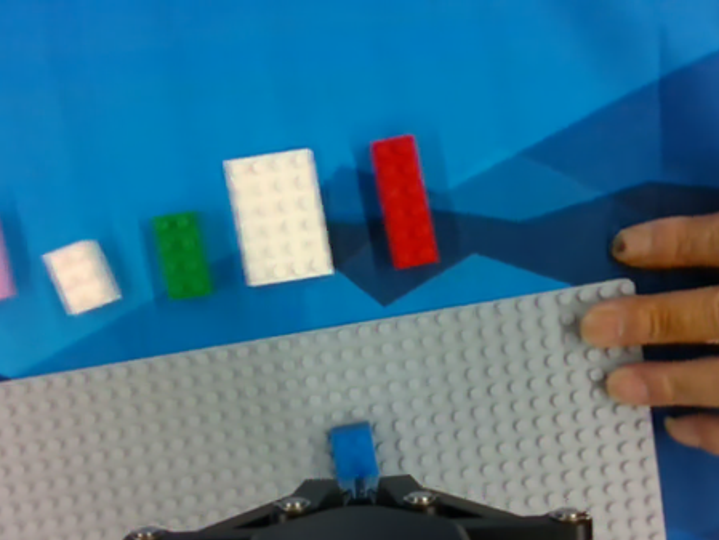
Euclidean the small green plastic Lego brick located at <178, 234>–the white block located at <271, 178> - 41 mm
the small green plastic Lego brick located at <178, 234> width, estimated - 16 mm
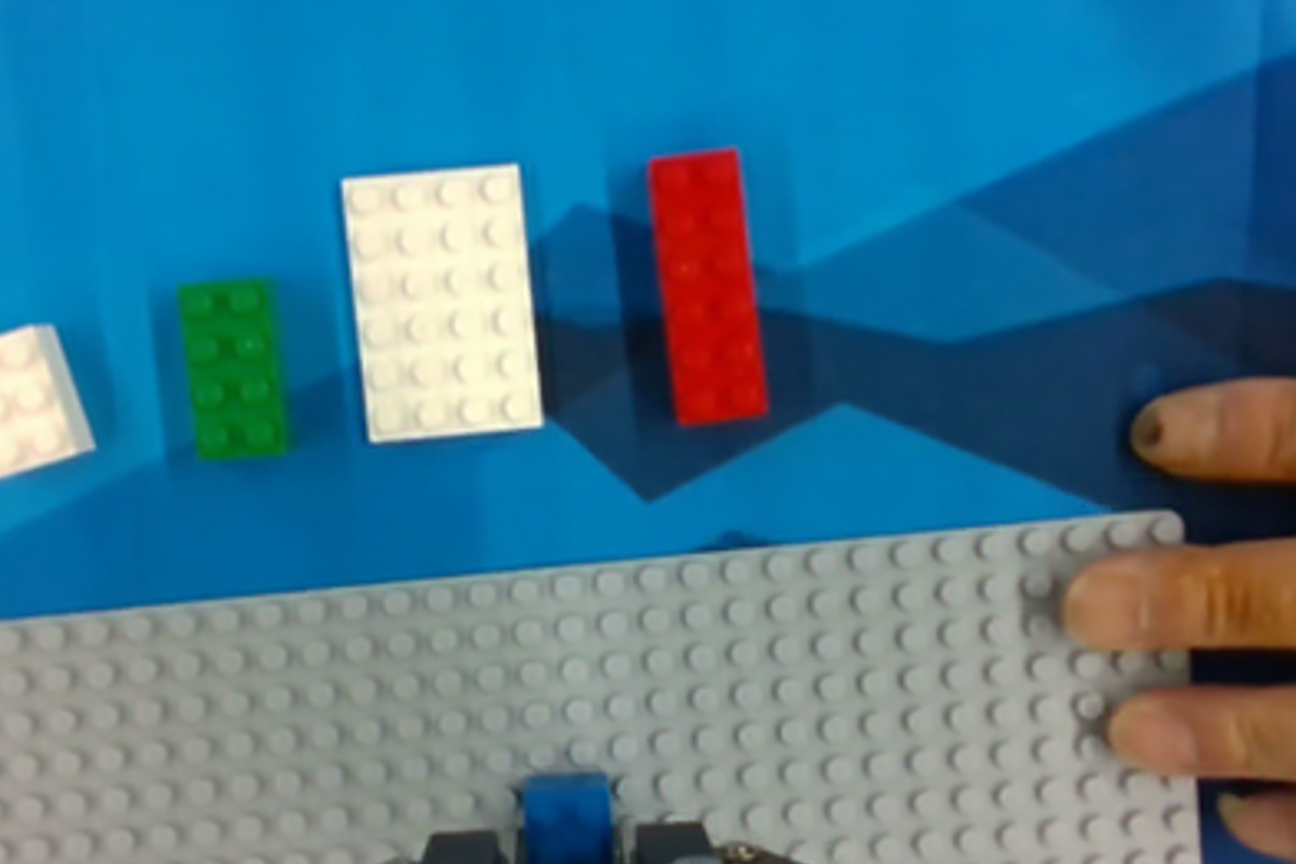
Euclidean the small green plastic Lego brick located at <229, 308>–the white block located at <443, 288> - 38 mm
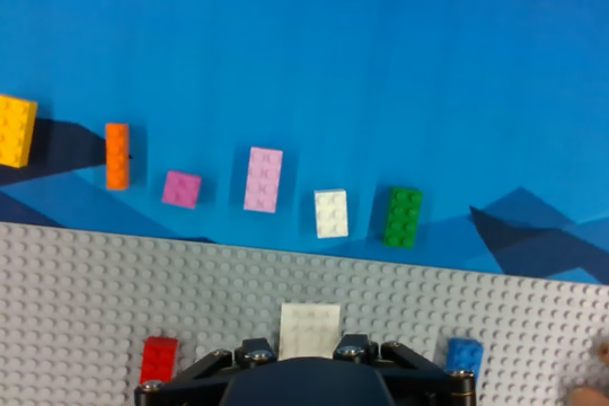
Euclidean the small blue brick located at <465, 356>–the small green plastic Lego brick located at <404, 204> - 93 mm
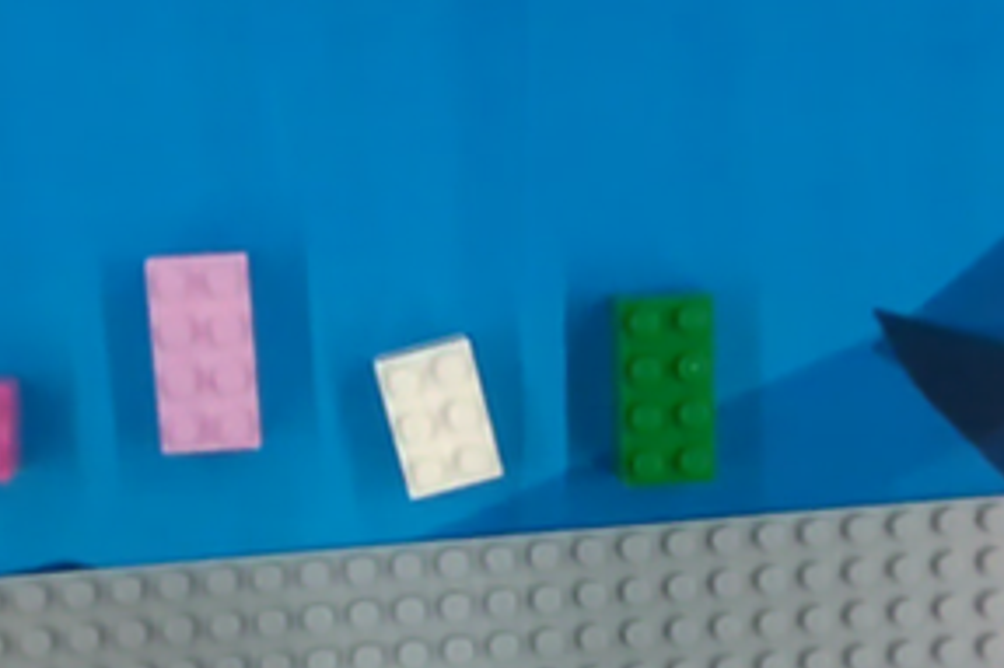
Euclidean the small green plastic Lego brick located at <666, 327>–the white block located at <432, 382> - 40 mm
